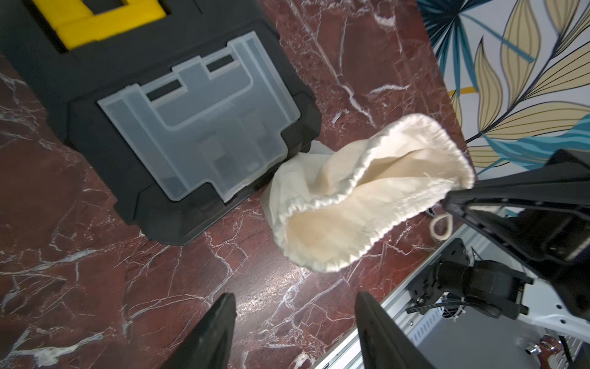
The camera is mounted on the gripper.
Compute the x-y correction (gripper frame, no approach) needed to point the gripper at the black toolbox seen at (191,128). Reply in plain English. Aligning the claw with the black toolbox seen at (191,128) in gripper coordinates takes 3.2 inches left and 2.0 inches up.
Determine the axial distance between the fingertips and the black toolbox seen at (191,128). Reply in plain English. Counting only the direction the gripper points, the black toolbox seen at (191,128) is ahead of the jaw tips by 3.9 inches.
